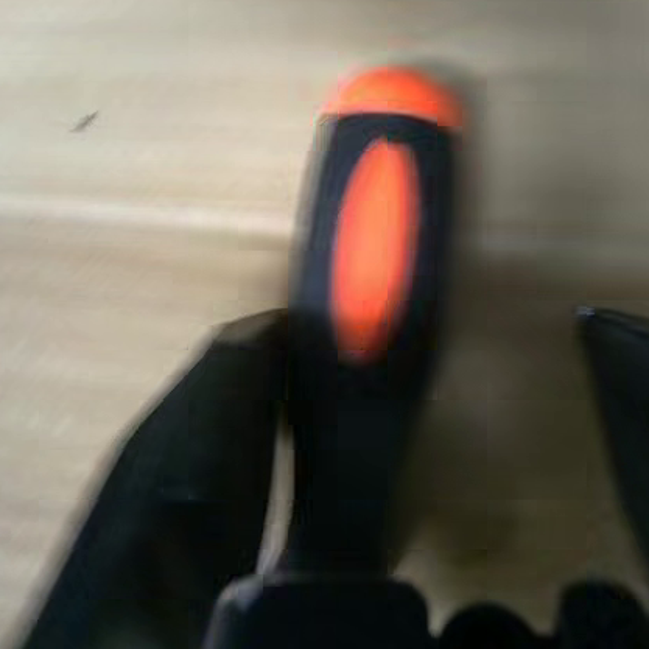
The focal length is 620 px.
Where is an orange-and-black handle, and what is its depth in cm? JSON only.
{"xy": [368, 287], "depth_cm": 9.6}
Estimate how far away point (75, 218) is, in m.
0.124
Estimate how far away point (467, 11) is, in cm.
12.8
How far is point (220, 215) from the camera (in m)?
0.122
